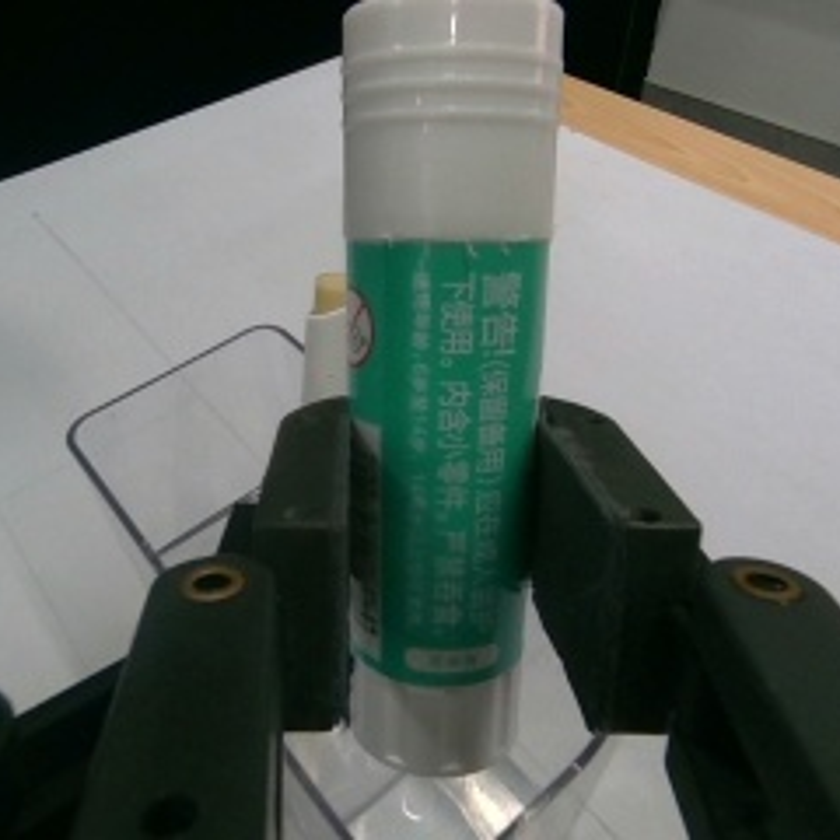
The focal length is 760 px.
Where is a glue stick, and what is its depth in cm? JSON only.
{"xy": [449, 61], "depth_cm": 7.9}
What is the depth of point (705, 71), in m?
1.70
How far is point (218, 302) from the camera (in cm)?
37.5
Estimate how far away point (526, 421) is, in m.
0.09
